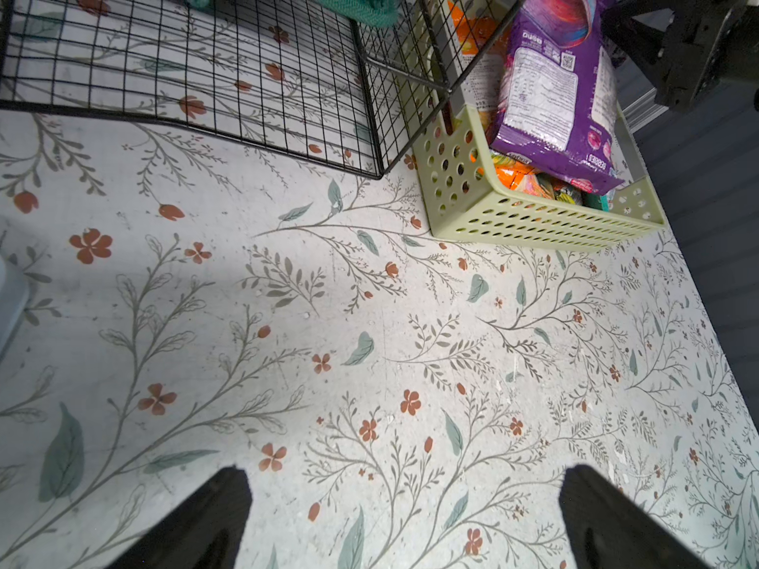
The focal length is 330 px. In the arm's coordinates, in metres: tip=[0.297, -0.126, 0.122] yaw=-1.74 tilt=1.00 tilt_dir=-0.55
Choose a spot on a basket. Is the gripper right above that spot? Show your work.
Basket: at (532, 224)
Spot straight below the gripper: (301, 469)
Error right in the picture ≈ 0.170 m
Error up in the picture ≈ 0.179 m
Picture right, in the arm's axes = (cos(yaw), sin(yaw)) = (cos(-1.74), sin(-1.74)) = (-0.168, -0.986)
Picture up, in the arm's axes = (-sin(yaw), cos(yaw)) = (0.986, -0.168)
Move = error right × picture right + error up × picture up = 0.170 × (-0.168, -0.986) + 0.179 × (0.986, -0.168) = (0.148, -0.198) m
Target = tip + move = (0.297, -0.126) + (0.148, -0.198) = (0.445, -0.324) m
Distance to move = √(0.148² + (-0.198)²) = 0.247 m
Lined up (within 0.02 m)? 0.247 ≥ 0.02, so no
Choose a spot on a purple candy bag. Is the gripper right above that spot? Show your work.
Purple candy bag: at (558, 91)
Spot straight below the gripper: (301, 469)
Error right in the picture ≈ 0.153 m
Error up in the picture ≈ 0.262 m
Picture right, in the arm's axes = (cos(yaw), sin(yaw)) = (cos(-1.74), sin(-1.74)) = (-0.168, -0.986)
Picture up, in the arm's axes = (-sin(yaw), cos(yaw)) = (0.986, -0.168)
Move = error right × picture right + error up × picture up = 0.153 × (-0.168, -0.986) + 0.262 × (0.986, -0.168) = (0.233, -0.195) m
Target = tip + move = (0.297, -0.126) + (0.233, -0.195) = (0.530, -0.321) m
Distance to move = √(0.233² + (-0.195)²) = 0.304 m
Lined up (within 0.02 m)? 0.304 ≥ 0.02, so no
